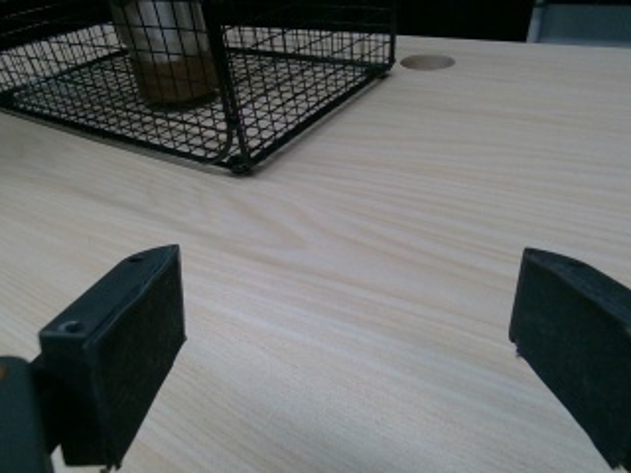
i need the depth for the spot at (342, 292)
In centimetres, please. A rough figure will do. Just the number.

18

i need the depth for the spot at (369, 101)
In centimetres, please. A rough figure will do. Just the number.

33

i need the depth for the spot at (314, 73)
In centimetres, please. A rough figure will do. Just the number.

36

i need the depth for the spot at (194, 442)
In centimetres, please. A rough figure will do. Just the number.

13

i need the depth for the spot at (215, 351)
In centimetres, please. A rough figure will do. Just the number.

16

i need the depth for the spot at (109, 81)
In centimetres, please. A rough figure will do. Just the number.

42

